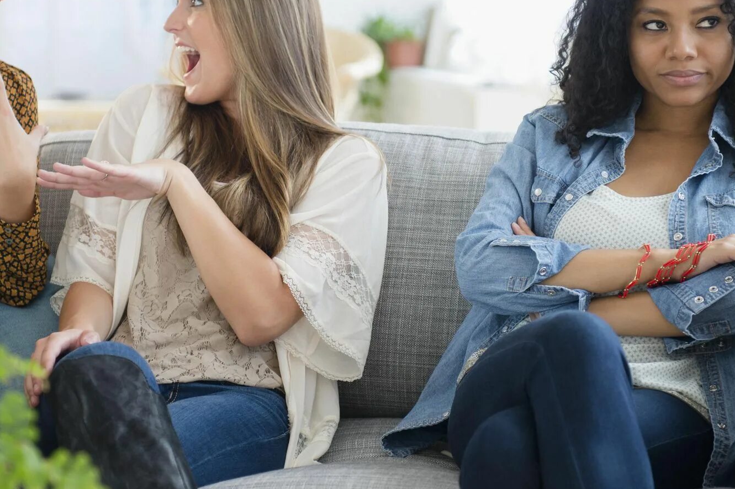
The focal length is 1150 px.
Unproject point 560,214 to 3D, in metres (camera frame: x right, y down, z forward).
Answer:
(0.29, -0.05, 1.75)

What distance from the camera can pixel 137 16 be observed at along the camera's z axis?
624 centimetres

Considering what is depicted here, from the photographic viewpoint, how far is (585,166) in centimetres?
178

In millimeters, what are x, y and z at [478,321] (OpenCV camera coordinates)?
(167, 115, 1757)

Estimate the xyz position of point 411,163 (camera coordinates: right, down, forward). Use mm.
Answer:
(76, -140, 2002)

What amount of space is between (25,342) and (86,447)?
0.58m

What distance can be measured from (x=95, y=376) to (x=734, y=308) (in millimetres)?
814

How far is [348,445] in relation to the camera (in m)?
1.78

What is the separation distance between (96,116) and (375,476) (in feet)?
11.1

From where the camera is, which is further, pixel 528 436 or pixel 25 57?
pixel 25 57

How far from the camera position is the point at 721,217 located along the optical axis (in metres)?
1.66

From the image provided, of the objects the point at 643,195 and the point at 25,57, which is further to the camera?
the point at 25,57

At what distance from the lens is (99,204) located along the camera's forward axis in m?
1.83

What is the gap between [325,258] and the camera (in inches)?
67.5

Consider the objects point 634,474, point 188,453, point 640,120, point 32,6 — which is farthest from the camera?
point 32,6

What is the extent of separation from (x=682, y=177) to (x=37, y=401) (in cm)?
98

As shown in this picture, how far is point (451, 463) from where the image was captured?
1.67 m

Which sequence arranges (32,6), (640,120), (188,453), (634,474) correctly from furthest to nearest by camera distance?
(32,6), (640,120), (188,453), (634,474)

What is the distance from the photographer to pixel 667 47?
1.72m

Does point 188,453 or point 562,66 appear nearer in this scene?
point 188,453

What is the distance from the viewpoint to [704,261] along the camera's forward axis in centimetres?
154

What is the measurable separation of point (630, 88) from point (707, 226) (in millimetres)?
291

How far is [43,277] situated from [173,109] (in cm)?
35
